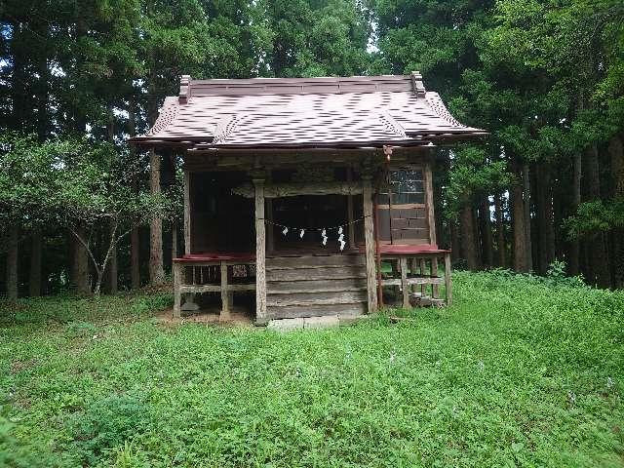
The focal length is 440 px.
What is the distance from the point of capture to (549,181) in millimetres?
20250

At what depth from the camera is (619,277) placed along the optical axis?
16.4 meters

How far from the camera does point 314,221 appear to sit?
12297mm

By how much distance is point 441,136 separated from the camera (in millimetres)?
11406

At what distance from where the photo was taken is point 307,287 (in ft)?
33.3

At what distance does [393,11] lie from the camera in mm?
21438

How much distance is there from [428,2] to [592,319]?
54.6ft

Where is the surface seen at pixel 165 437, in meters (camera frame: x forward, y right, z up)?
(4.36, -1.47, -2.03)

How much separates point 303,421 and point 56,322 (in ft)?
27.1

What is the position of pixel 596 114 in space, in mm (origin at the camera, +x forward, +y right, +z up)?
(14430, 9407, 3953)

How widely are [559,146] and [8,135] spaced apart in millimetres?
17186

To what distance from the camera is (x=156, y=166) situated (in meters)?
17.2

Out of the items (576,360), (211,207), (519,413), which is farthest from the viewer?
(211,207)

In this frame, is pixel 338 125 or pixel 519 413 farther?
pixel 338 125

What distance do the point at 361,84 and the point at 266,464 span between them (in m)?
12.9

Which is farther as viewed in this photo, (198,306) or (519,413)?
(198,306)

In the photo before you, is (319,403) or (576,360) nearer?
(319,403)

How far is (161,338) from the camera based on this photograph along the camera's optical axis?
25.4 ft

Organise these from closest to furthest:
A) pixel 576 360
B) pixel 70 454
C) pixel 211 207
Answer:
pixel 70 454, pixel 576 360, pixel 211 207

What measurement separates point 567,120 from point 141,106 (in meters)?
18.5

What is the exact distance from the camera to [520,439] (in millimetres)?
4387

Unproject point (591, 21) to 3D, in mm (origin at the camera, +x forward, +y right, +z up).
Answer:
(6961, 4460, 3386)

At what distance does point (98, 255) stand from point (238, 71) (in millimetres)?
12201
